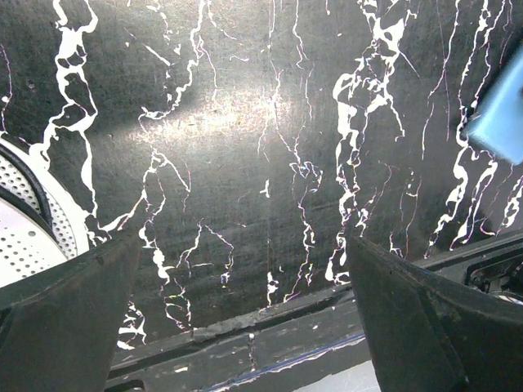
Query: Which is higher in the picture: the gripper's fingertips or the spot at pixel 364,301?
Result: the gripper's fingertips
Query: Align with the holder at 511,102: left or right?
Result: right
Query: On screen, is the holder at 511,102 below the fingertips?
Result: no
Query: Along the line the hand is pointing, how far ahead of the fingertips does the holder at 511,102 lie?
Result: 19.1 cm
